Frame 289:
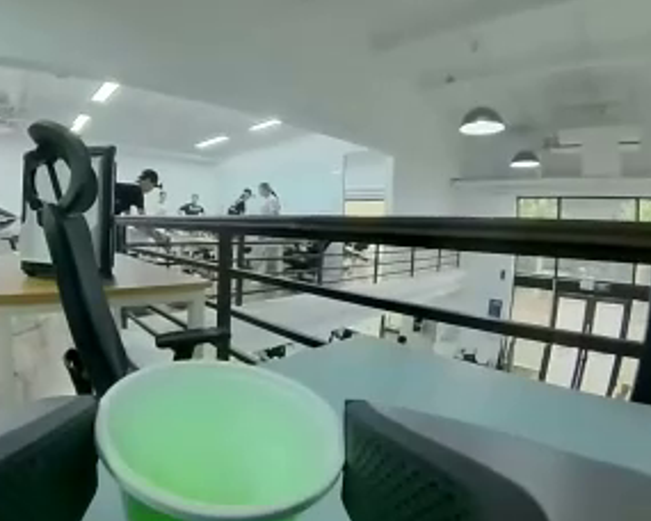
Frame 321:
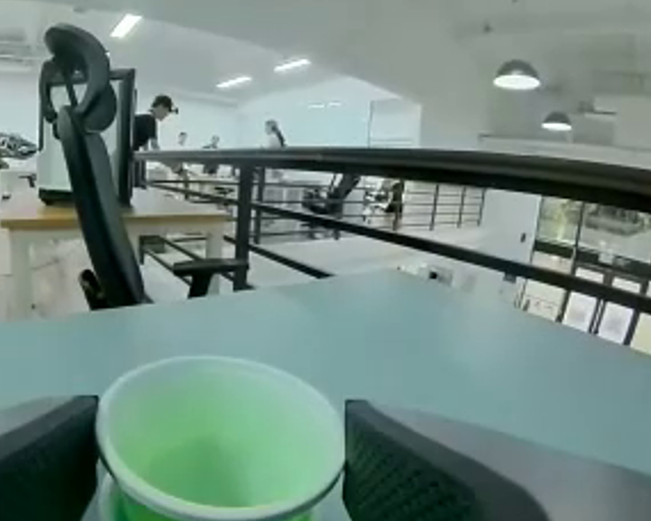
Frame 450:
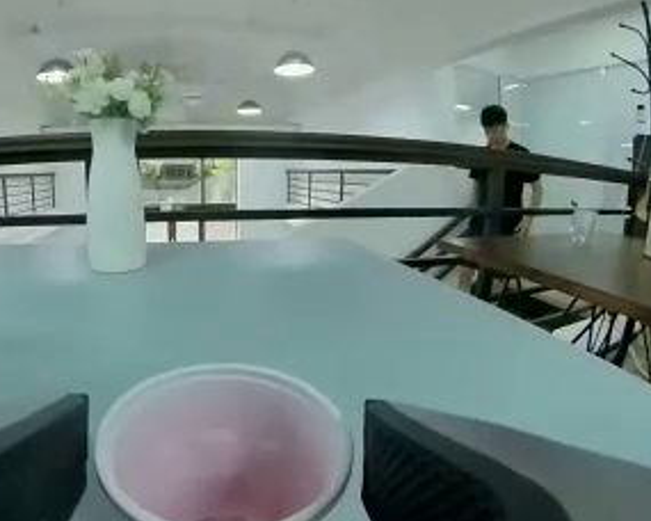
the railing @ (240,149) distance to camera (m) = 0.89
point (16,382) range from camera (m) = 0.19
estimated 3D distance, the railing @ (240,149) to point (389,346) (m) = 0.72
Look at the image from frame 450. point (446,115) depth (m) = 4.03
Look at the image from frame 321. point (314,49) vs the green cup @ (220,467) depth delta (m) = 3.58
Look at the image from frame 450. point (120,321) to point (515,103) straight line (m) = 5.41
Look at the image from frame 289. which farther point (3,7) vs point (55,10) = point (55,10)
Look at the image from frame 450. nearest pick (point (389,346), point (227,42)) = point (389,346)
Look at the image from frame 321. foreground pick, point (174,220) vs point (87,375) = point (87,375)
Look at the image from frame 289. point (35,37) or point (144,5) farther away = point (144,5)
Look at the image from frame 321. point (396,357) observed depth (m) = 0.41
